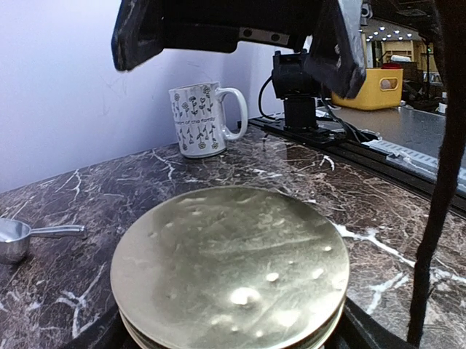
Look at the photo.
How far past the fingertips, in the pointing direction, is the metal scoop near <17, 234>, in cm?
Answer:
It's 9.2 cm.
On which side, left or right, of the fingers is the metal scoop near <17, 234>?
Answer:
Left, no doubt.
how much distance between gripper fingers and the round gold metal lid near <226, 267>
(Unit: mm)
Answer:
That's about 33 mm.
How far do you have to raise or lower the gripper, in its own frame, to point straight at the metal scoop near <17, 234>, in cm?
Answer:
Move 5.2 cm down.
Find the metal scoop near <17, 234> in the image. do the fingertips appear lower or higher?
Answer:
In the image, the fingertips appear lower than the metal scoop near <17, 234>.
